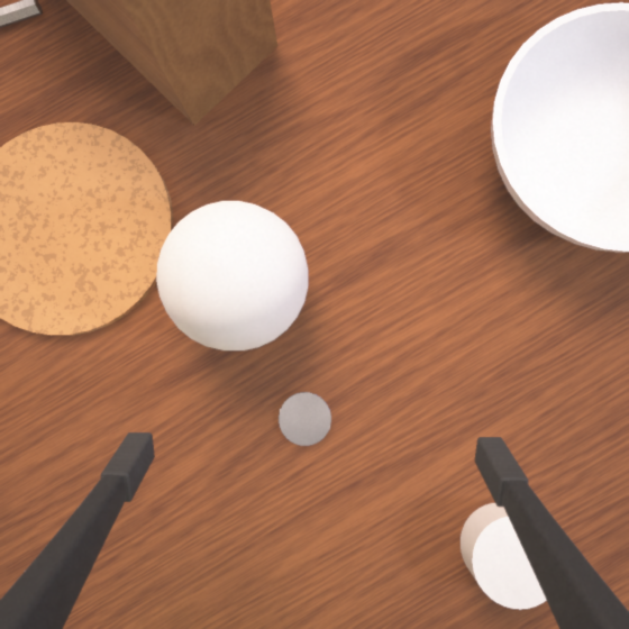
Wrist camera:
Measured in the wrist cam image, the bowl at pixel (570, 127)'s vertical distance from the end effector's aim line is 89 mm up.
Straight-line range from the fingertips to the spot at pixel (116, 304): 122 mm.
Distance from the fingertips to the ball: 61 mm.
For the fingers to line up with the bowl, the hand should shift 111 mm right.
